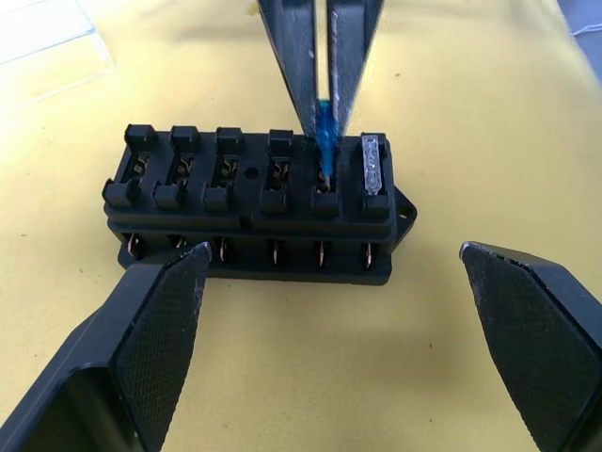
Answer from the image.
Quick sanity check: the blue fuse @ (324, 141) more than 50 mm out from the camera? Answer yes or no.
yes
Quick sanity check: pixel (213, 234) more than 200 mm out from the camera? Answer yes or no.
no
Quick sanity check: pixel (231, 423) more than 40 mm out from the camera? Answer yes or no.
yes
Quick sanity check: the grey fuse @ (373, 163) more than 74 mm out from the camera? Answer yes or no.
yes
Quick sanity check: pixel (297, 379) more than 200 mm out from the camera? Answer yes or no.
no
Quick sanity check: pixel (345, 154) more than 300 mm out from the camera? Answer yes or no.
no
